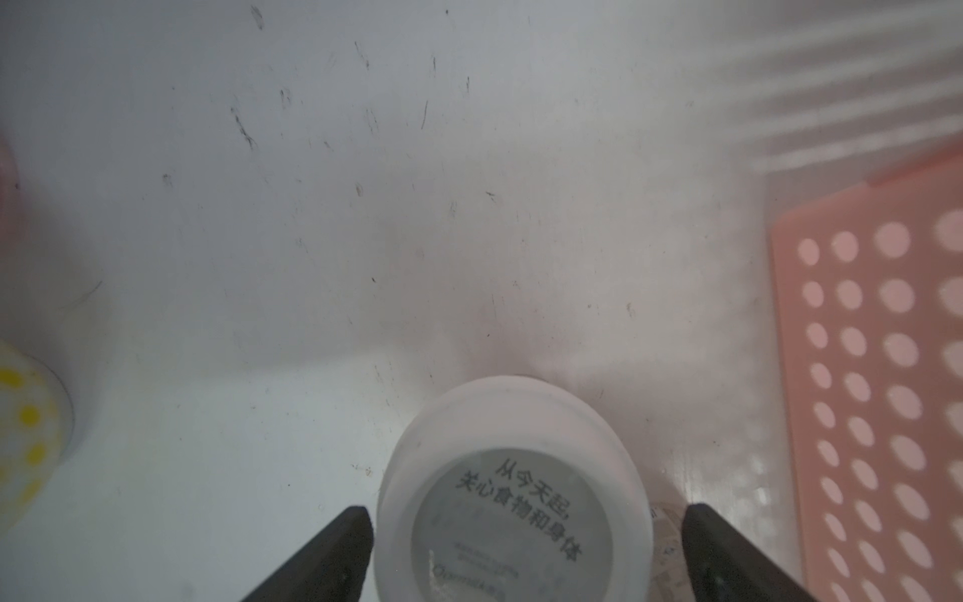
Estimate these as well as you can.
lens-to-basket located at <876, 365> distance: 10.5 cm
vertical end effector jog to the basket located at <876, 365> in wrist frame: up by 2.8 cm
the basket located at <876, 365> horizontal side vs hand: right
